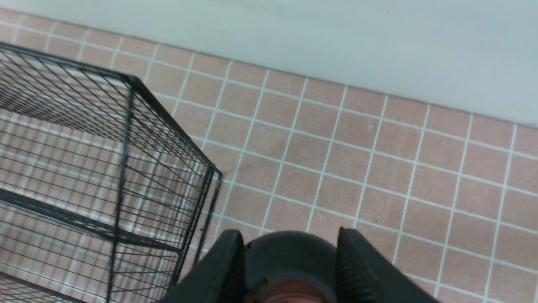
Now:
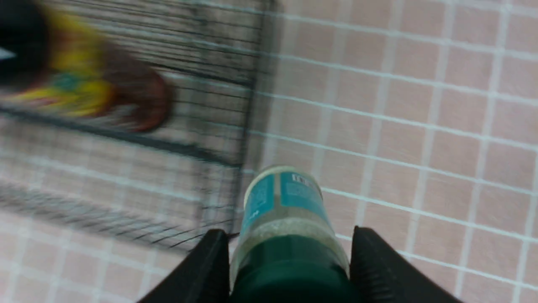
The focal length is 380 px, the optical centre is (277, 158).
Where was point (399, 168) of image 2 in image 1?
out of view
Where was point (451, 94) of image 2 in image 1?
hidden
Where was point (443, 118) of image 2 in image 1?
hidden
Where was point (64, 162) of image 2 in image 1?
out of view
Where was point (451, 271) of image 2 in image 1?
out of view
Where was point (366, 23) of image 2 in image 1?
[287, 188]
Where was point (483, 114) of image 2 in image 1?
hidden
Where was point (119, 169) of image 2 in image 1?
out of view
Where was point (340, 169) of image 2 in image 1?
out of view
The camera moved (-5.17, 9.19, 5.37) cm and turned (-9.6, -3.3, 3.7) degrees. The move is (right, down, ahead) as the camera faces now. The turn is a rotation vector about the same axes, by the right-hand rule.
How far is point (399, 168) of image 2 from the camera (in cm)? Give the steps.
Match in image 1: out of view, so can't triangulate
Depth by eye ≈ 36.5 cm
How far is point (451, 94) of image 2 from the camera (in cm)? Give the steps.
Match in image 1: hidden, so can't triangulate
Depth by eye ≈ 36.2 cm
